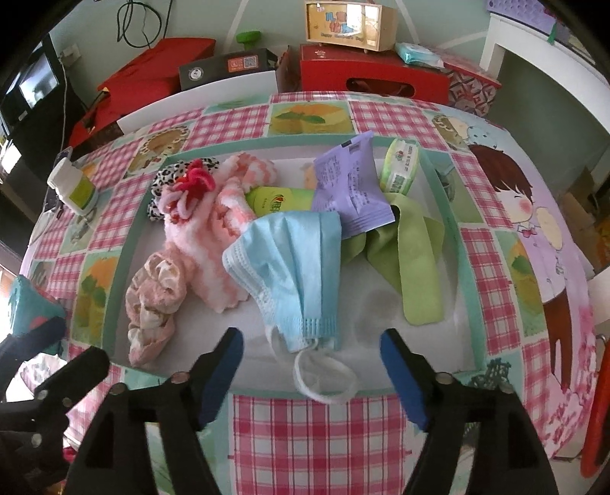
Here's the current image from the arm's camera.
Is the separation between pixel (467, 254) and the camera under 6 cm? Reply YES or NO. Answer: NO
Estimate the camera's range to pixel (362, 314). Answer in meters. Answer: Its depth is about 0.159 m.
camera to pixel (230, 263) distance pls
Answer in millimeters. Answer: Depth: 140 mm.
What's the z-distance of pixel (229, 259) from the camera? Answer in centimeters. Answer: It's about 14.0 cm away.
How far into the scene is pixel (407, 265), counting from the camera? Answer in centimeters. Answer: The depth is 14.4 cm.
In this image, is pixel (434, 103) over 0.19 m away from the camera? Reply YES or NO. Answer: YES
